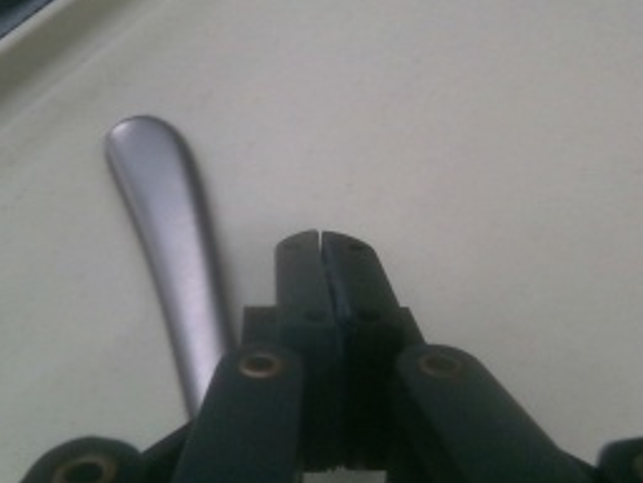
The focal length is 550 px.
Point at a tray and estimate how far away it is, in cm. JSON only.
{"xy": [508, 111], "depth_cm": 14.0}
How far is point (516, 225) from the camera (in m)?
0.129
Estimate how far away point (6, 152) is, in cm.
12.6
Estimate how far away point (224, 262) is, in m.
0.121
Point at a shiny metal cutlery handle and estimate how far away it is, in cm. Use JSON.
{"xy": [149, 157], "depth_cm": 12.7}
